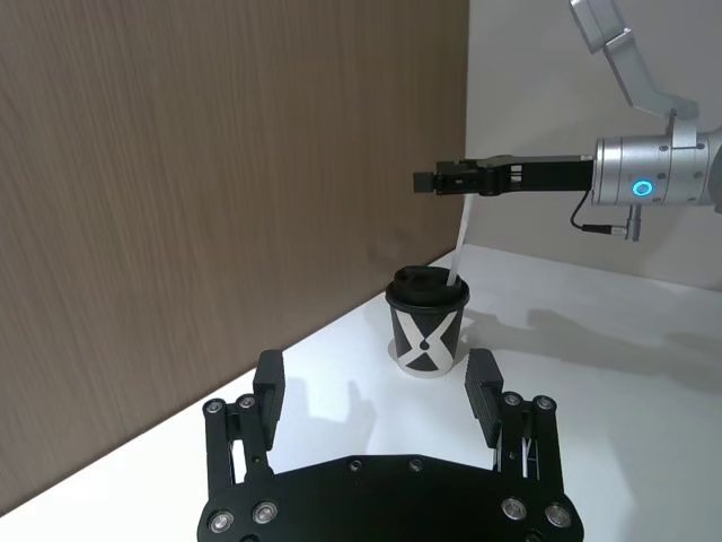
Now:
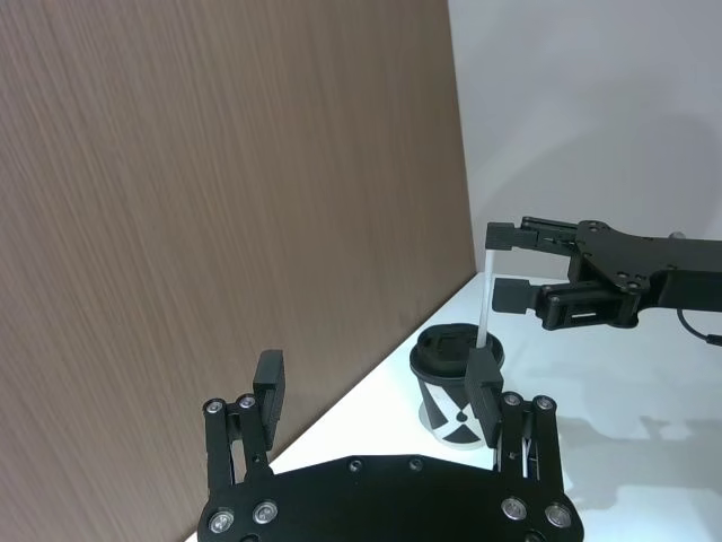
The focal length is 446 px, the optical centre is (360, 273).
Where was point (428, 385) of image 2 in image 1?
[398, 313]
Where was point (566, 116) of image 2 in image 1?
[565, 102]
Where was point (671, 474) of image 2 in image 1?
[596, 412]
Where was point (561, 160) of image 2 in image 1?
[554, 144]
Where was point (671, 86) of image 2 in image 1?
[663, 84]
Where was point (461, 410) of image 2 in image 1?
[425, 338]
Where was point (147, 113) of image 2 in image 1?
[180, 28]
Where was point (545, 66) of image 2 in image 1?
[551, 51]
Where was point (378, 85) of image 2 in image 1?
[392, 45]
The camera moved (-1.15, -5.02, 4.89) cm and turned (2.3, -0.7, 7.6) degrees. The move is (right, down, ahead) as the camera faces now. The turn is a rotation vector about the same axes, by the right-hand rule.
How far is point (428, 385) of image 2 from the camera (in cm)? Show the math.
Match in image 1: (398, 313)
Lens distortion: small
Without the rotation = (398, 313) rotated by (-2.3, 0.7, -7.6) degrees = (410, 325)
Parallax in y = 325 - 385 = -60 px
Pixels from centre = 325 - 273 = 52 px
Depth = (focal length * move down - pixels from centre * move ahead) / parallax = (446 * (-5.02) - 52 * 4.89) / (-60) = (-2238.92 - 254.28) / (-60) = -2493.2 / (-60) = 41.6 cm
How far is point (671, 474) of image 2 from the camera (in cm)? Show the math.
Match in image 1: (596, 412)
Lens distortion: small
Without the rotation = (596, 412) rotated by (-2.3, 0.7, -7.6) degrees = (624, 399)
Parallax in y = 399 - 474 = -75 px
Pixels from centre = 399 - 273 = 126 px
Depth = (focal length * move down - pixels from centre * move ahead) / parallax = (446 * (-5.02) - 126 * 4.89) / (-75) = (-2238.92 - 616.14) / (-75) = -2855.06 / (-75) = 38.1 cm
